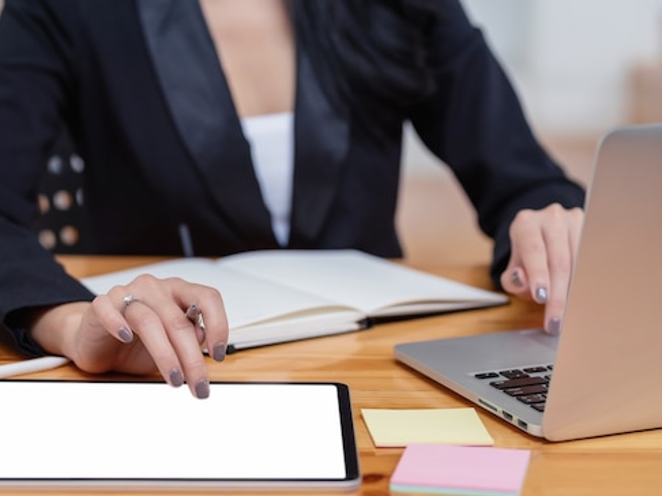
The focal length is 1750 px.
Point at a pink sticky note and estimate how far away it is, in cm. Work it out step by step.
Pixel: (461, 470)
Edges: (395, 470), (525, 472)
Apparent span = √((525 - 395)² + (472 - 470)²) = 130 px
True span ≈ 6.9 cm
Distance = focal length × true span / apparent span = 1750 × 6.9 / 130 = 92.9 cm
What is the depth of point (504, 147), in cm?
148.3
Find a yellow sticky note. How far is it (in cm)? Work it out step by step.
Pixel: (425, 427)
Edges: (367, 424), (486, 429)
Apparent span = √((486 - 367)² + (429 - 424)²) = 119 px
True span ≈ 6.8 cm
Distance = focal length × true span / apparent span = 1750 × 6.8 / 119 = 100.0 cm
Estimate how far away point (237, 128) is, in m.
1.478
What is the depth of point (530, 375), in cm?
105.8
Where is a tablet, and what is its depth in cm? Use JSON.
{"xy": [136, 436], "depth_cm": 96.5}
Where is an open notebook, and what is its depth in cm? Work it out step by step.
Pixel: (311, 290)
Edges: (86, 282), (503, 299)
Apparent span = √((503 - 86)² + (299 - 282)²) = 417 px
True span ≈ 29.3 cm
Distance = focal length × true span / apparent span = 1750 × 29.3 / 417 = 123.0 cm
